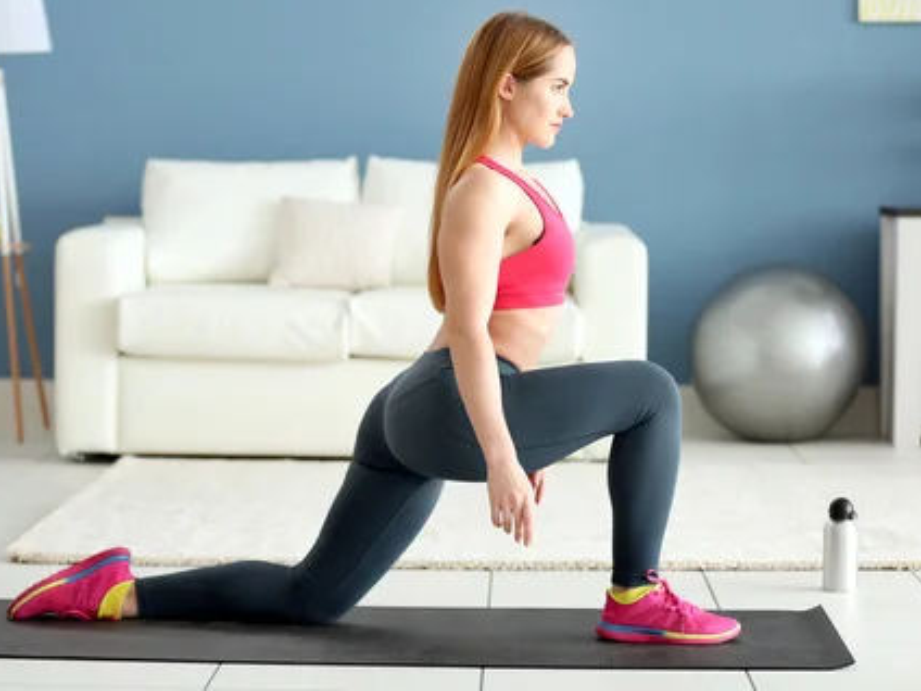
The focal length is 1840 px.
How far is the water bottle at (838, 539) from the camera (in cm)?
349.6
